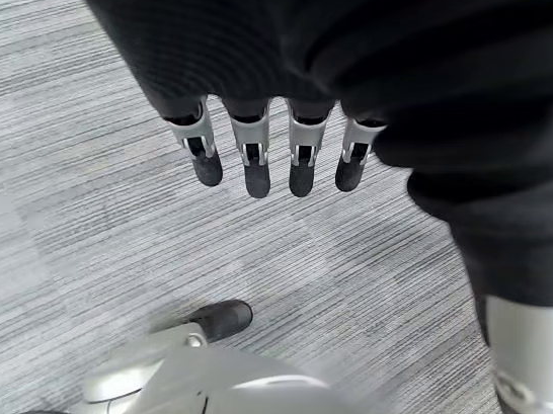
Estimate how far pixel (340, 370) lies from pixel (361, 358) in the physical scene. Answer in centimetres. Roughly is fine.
I get 4 cm.
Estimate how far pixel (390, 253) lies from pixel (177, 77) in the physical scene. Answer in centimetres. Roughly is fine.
I get 57 cm.
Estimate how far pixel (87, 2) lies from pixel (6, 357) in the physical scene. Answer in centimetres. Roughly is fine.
I get 57 cm.
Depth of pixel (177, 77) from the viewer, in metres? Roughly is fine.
Its depth is about 0.08 m.
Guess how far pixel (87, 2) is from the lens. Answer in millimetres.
Looks like 68 mm.
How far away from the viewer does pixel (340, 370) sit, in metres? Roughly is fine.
Maybe 0.52 m.
